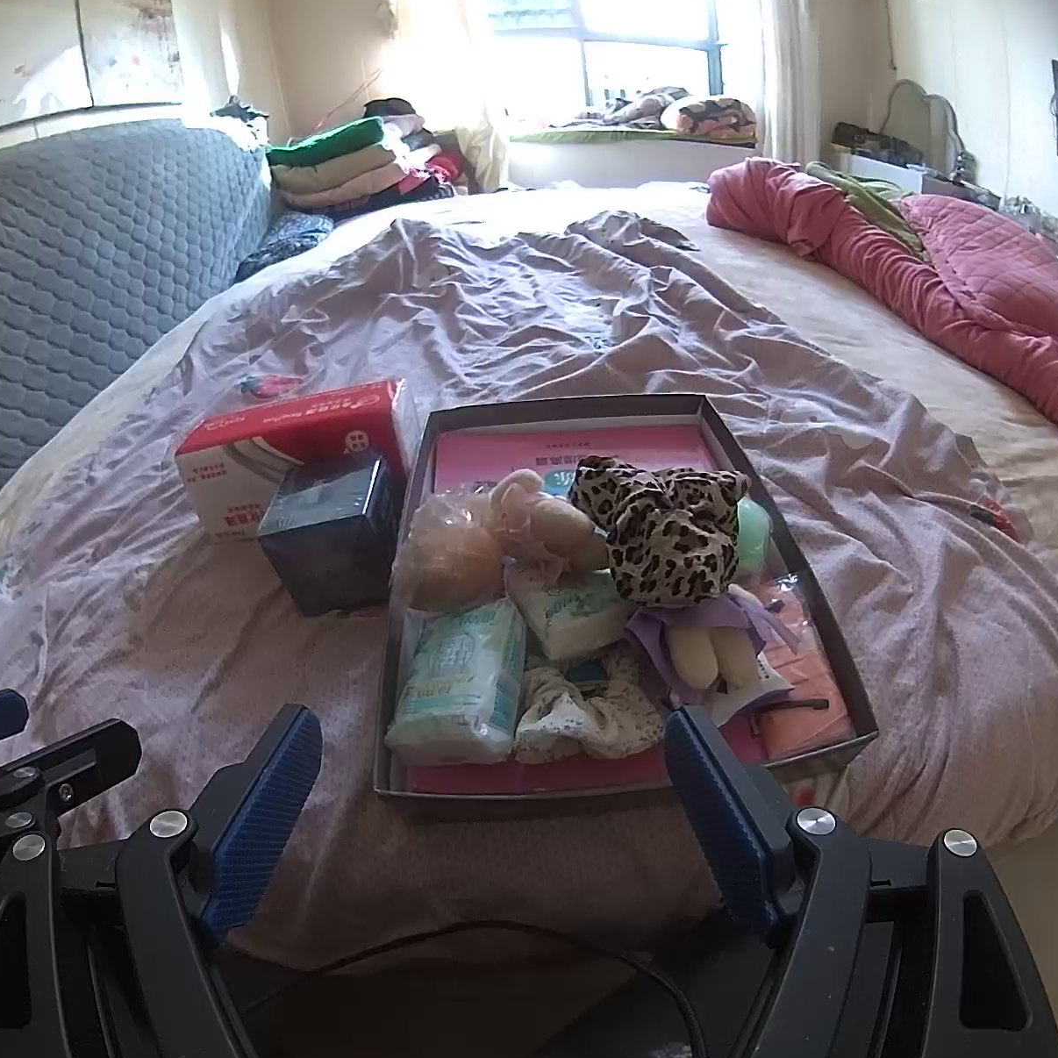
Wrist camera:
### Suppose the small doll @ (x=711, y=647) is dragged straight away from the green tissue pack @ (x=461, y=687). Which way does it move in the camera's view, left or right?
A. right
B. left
A. right

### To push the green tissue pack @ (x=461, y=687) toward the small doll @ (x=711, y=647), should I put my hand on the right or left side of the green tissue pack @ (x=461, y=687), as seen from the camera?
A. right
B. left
B. left

